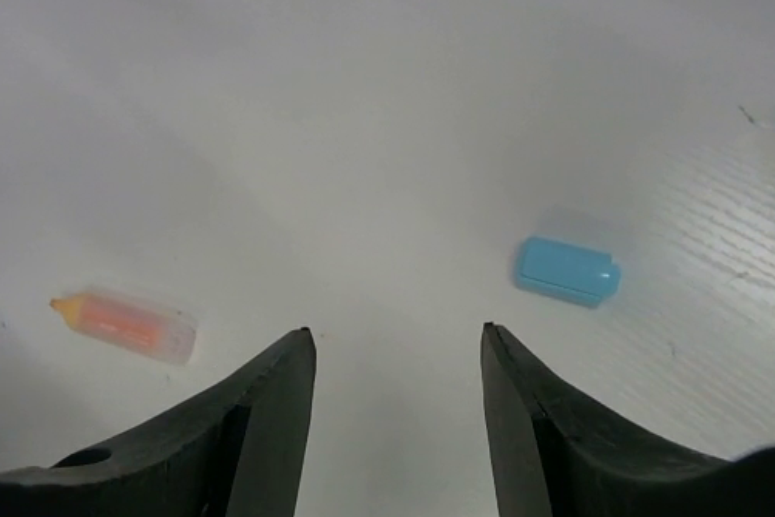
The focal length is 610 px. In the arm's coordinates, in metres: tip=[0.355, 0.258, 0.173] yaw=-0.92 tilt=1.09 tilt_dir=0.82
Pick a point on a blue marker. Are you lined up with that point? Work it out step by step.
Blue marker: at (561, 270)
Spot straight below the gripper: (505, 355)
Gap right in the image ≈ 0.029 m
Gap up in the image ≈ 0.035 m
Image right, in the arm's axes = (cos(yaw), sin(yaw)) = (cos(-0.92), sin(-0.92)) = (0.606, -0.796)
Image up, in the arm's axes = (-sin(yaw), cos(yaw)) = (0.796, 0.606)
Move = gap right × image right + gap up × image up = 0.029 × (0.606, -0.796) + 0.035 × (0.796, 0.606) = (0.045, -0.002) m
Target = tip + move = (0.355, 0.258) + (0.045, -0.002) = (0.400, 0.256) m
Distance to move = √(0.045² + (-0.002)²) = 0.045 m
Lined up (within 0.02 m)? 0.045 ≥ 0.02, so no
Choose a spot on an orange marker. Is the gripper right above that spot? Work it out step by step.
Orange marker: at (153, 332)
Spot straight below the gripper: (505, 355)
Gap right in the image ≈ -0.193 m
Gap up in the image ≈ 0.017 m
Image right, in the arm's axes = (cos(yaw), sin(yaw)) = (cos(-0.92), sin(-0.92)) = (0.606, -0.796)
Image up, in the arm's axes = (-sin(yaw), cos(yaw)) = (0.796, 0.606)
Move = gap right × image right + gap up × image up = -0.193 × (0.606, -0.796) + 0.017 × (0.796, 0.606) = (-0.103, 0.164) m
Target = tip + move = (0.355, 0.258) + (-0.103, 0.164) = (0.252, 0.422) m
Distance to move = √((-0.103)² + 0.164²) = 0.194 m
Lined up (within 0.02 m)? 0.194 ≥ 0.02, so no
